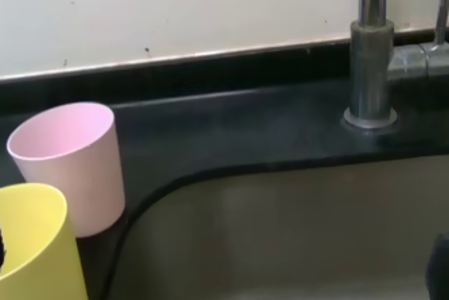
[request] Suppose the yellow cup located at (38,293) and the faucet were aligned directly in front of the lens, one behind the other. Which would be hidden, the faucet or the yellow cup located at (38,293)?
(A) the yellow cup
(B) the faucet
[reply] (B) the faucet
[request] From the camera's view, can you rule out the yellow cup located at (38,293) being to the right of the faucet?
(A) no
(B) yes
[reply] (B) yes
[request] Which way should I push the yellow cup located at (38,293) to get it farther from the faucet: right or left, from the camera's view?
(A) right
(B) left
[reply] (B) left
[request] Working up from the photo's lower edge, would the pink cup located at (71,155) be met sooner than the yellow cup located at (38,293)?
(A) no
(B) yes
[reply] (A) no
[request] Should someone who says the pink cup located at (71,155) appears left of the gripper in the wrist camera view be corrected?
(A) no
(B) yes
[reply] (A) no
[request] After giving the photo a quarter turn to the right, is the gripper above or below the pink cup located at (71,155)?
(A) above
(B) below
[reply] (B) below
